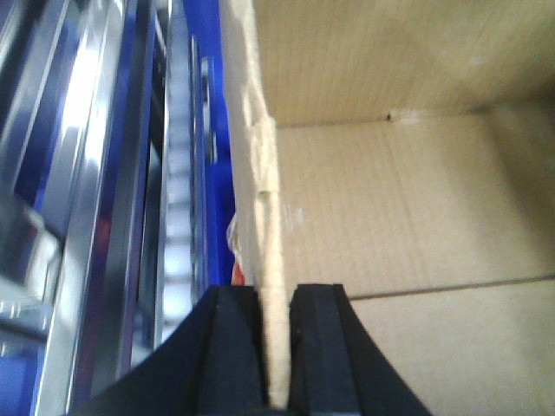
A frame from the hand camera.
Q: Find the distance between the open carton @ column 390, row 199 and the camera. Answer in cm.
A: 33.4 cm
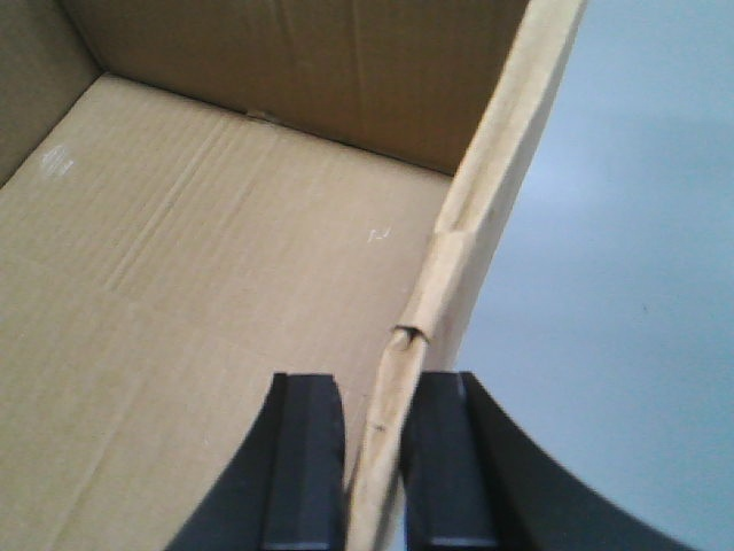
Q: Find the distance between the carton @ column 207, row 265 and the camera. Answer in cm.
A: 32.0 cm
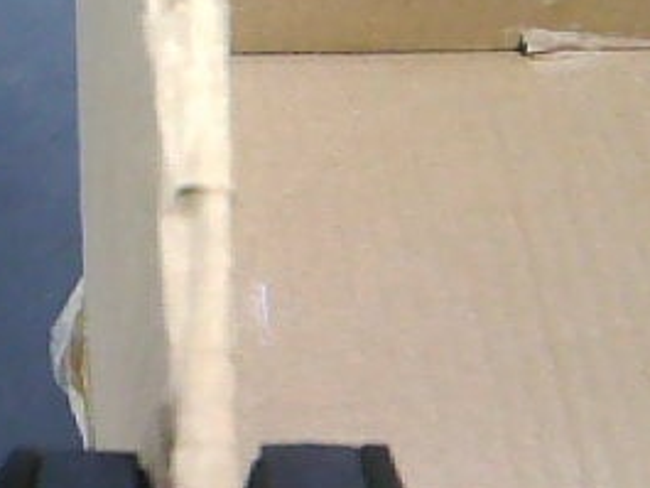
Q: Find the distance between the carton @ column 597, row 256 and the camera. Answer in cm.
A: 34.3 cm
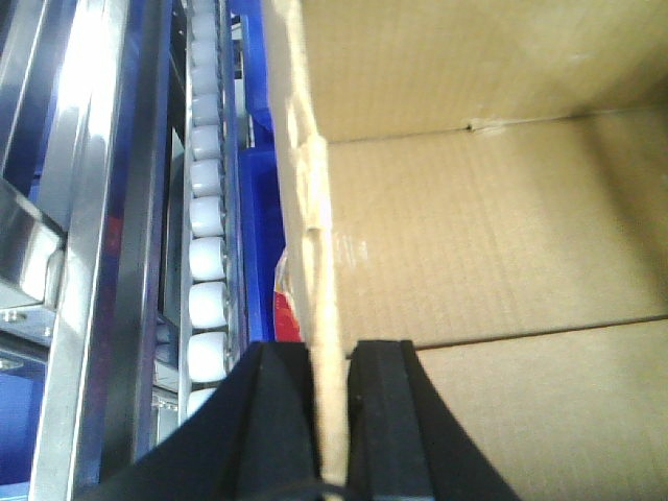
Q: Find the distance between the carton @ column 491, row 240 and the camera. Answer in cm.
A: 32.6 cm
